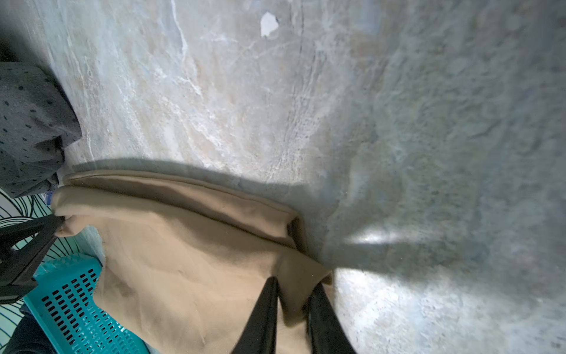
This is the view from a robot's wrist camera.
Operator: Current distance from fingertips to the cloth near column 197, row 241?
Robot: 66 millimeters
